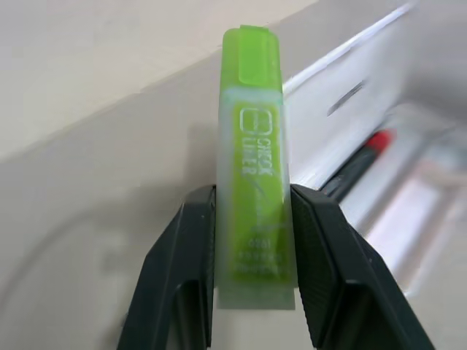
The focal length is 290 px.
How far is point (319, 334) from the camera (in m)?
0.067
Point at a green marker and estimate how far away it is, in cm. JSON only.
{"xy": [255, 251], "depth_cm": 8.3}
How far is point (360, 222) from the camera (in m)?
0.224
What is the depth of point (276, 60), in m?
0.119
